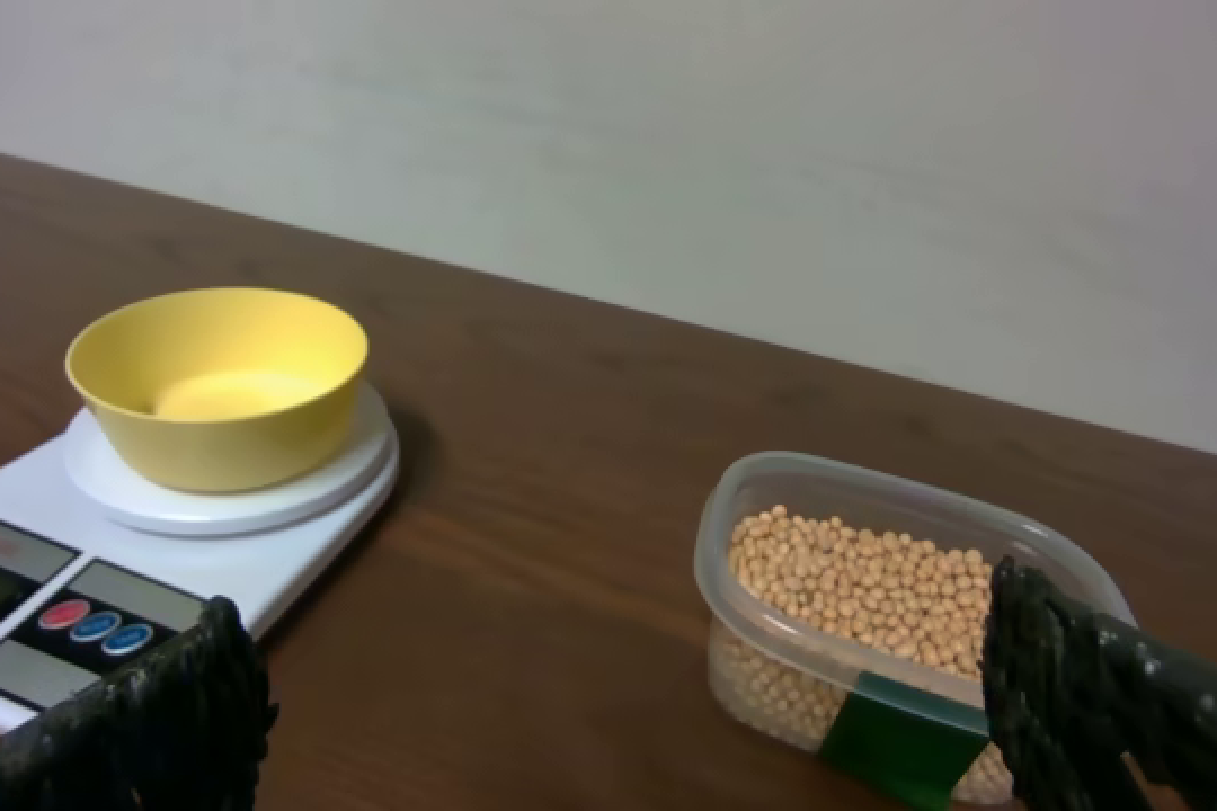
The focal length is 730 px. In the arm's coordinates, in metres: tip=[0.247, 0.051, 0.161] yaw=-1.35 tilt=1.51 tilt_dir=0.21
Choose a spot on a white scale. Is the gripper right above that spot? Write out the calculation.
White scale: at (19, 573)
Spot straight below the gripper: below the image
Gap right in the image ≈ -0.203 m
Gap up in the image ≈ 0.145 m
Image right, in the arm's axes = (cos(yaw), sin(yaw)) = (cos(-1.35), sin(-1.35)) = (0.219, -0.976)
Image up, in the arm's axes = (-sin(yaw), cos(yaw)) = (0.976, 0.219)
Move = gap right × image right + gap up × image up = -0.203 × (0.219, -0.976) + 0.145 × (0.976, 0.219) = (0.097, 0.230) m
Target = tip + move = (0.247, 0.051) + (0.097, 0.230) = (0.344, 0.281) m
Length of the move = √(0.097² + 0.230²) = 0.250 m
Lined up (within 0.02 m)? 0.250 ≥ 0.02, so no
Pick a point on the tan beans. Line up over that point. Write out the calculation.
Tan beans: at (880, 591)
Spot straight below the gripper: below the image
Gap right in the image ≈ 0.130 m
Gap up in the image ≈ 0.156 m
Image right, in the arm's axes = (cos(yaw), sin(yaw)) = (cos(-1.35), sin(-1.35)) = (0.219, -0.976)
Image up, in the arm's axes = (-sin(yaw), cos(yaw)) = (0.976, 0.219)
Move = gap right × image right + gap up × image up = 0.130 × (0.219, -0.976) + 0.156 × (0.976, 0.219) = (0.181, -0.093) m
Target = tip + move = (0.247, 0.051) + (0.181, -0.093) = (0.428, -0.042) m
Length of the move = √(0.181² + (-0.093)²) = 0.203 m
Lined up before the move (within 0.02 m)? 0.203 ≥ 0.02, so no
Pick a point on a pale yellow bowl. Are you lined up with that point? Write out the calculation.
Pale yellow bowl: at (219, 386)
Spot straight below the gripper: below the image
Gap right in the image ≈ -0.175 m
Gap up in the image ≈ 0.253 m
Image right, in the arm's axes = (cos(yaw), sin(yaw)) = (cos(-1.35), sin(-1.35)) = (0.219, -0.976)
Image up, in the arm's axes = (-sin(yaw), cos(yaw)) = (0.976, 0.219)
Move = gap right × image right + gap up × image up = -0.175 × (0.219, -0.976) + 0.253 × (0.976, 0.219) = (0.209, 0.226) m
Target = tip + move = (0.247, 0.051) + (0.209, 0.226) = (0.456, 0.277) m
Length of the move = √(0.209² + 0.226²) = 0.308 m
Lined up (within 0.02 m)? 0.308 ≥ 0.02, so no
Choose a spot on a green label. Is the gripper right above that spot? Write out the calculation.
Green label: at (900, 733)
Spot straight below the gripper: below the image
Gap right in the image ≈ 0.116 m
Gap up in the image ≈ 0.092 m
Image right, in the arm's axes = (cos(yaw), sin(yaw)) = (cos(-1.35), sin(-1.35)) = (0.219, -0.976)
Image up, in the arm's axes = (-sin(yaw), cos(yaw)) = (0.976, 0.219)
Move = gap right × image right + gap up × image up = 0.116 × (0.219, -0.976) + 0.092 × (0.976, 0.219) = (0.115, -0.093) m
Target = tip + move = (0.247, 0.051) + (0.115, -0.093) = (0.362, -0.042) m
Length of the move = √(0.115² + (-0.093)²) = 0.148 m
Lined up (within 0.02 m)? 0.148 ≥ 0.02, so no
